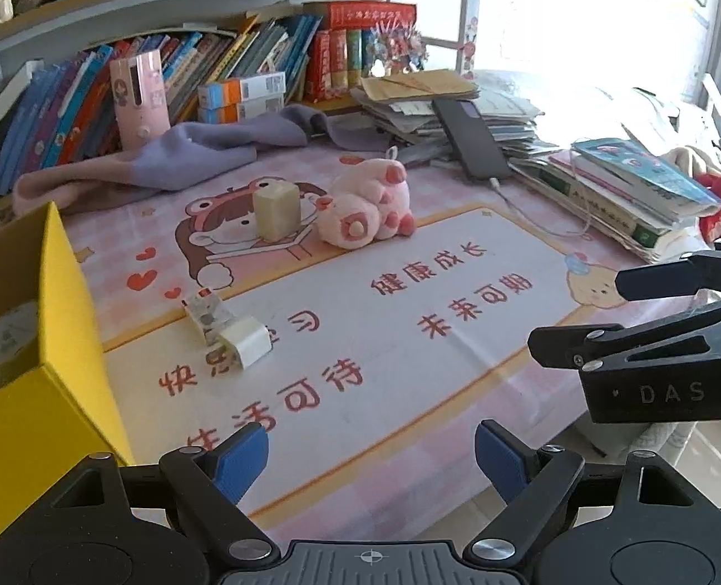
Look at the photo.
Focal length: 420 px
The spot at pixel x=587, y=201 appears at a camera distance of 19.7 in.
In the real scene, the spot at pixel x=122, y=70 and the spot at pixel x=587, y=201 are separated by 27.1 in, point to point.
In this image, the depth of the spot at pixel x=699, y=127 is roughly 65.1 in.
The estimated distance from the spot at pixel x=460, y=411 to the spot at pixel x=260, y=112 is 24.0 in.
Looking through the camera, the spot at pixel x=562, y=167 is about 20.8 in away.
